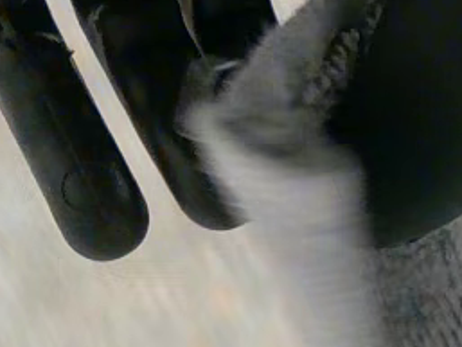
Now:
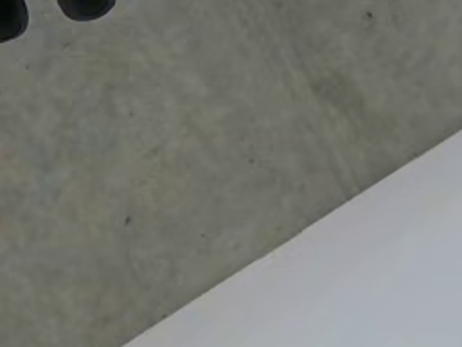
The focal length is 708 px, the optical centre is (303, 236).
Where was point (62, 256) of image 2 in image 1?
out of view
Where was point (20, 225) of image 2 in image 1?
out of view
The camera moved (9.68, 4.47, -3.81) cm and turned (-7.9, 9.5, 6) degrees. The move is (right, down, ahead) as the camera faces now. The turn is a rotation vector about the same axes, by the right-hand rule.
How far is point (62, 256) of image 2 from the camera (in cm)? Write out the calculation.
Match in image 1: out of view, so can't triangulate
Estimated depth ~ 64.3 cm
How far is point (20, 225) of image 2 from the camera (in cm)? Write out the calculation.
Match in image 1: out of view, so can't triangulate
Estimated depth ~ 62.8 cm
